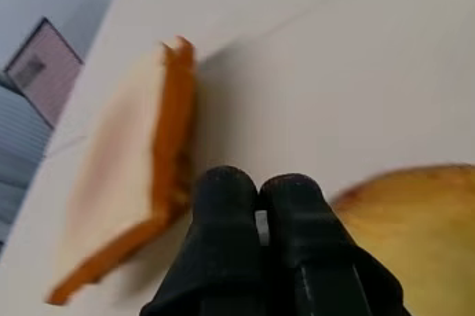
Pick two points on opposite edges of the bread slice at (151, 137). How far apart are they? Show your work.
True span: about 14.1 cm
Edge pixels: (101, 278), (186, 40)
Span in pixels = sqrt((186 - 101)^2 + (278 - 40)^2) = 253 px
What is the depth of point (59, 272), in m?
0.287
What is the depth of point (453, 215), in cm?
12.6
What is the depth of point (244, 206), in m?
0.080
